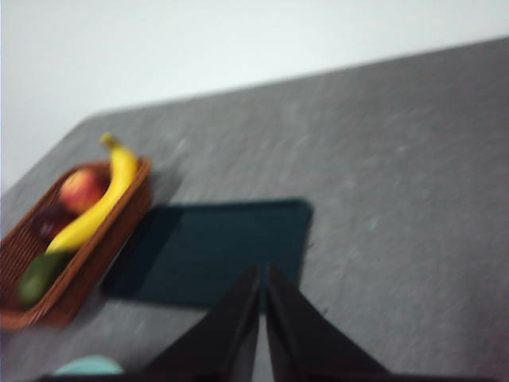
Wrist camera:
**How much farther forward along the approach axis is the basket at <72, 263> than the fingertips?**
Approximately 27.2 centimeters.

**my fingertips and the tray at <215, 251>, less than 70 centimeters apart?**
Yes

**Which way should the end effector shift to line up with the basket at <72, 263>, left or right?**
My answer: left.

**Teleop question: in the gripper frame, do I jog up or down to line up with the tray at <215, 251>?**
For pointing at the tray at <215, 251>, the required vertical shift in gripper coordinates is down.

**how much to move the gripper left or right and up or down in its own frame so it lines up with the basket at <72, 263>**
Move the gripper 22.9 centimeters to the left and 17.0 centimeters down.

